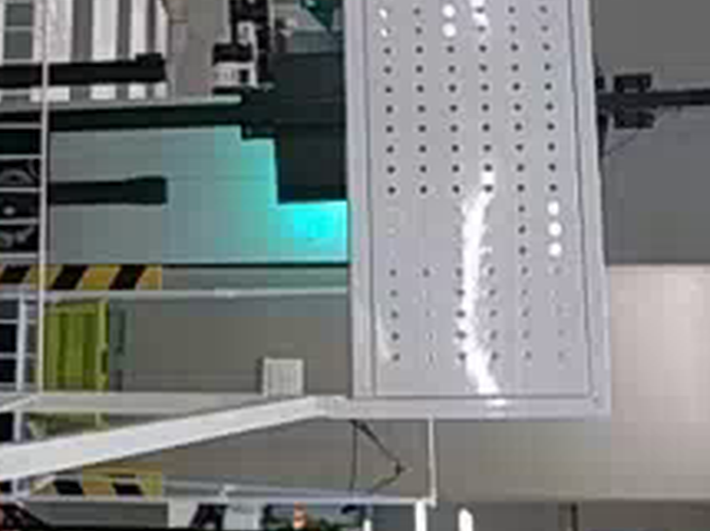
Find the distance between the surface at 216,179 and the camera. In m, please. Digits only.
2.30
Is the surface at 249,479 in excess of 4 m from the lens? Yes or no?
no
whats closer to the camera the surface at 635,93 or the surface at 612,460
surface at 635,93
How far is the surface at 556,427 from where the picture was taken, in m? Digits only.
2.23
How far do you reckon the surface at 556,427 is from the surface at 249,479, in m? Digits only.
0.91
what is distance of the surface at 97,150 to the camera
In m, please. Digits only.
2.26
How far off is the surface at 196,229 from whoever took this picture, in m? Digits only.
2.27
how far is it the surface at 216,179 to the surface at 196,229
In m, please. Digits only.
0.18
